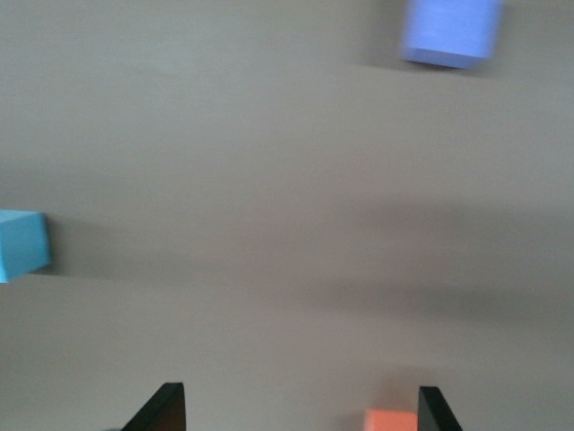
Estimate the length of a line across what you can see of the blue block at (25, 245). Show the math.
Real span ≈ 6.4 cm
Opposite edges: (25, 211), (25, 273)
Span in the image = 273 − 211 = 62 px
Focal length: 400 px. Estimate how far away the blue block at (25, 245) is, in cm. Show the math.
Depth = focal length × real span / span in the image = 400 × 6.4 / 62 = 41.3 cm
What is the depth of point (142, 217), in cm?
42.5
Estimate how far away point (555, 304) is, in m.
0.438
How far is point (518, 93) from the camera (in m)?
0.376
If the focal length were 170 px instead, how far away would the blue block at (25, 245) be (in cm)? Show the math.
Depth = focal length × real span / span in the image = 170 × 6.4 / 62 = 17.5 cm
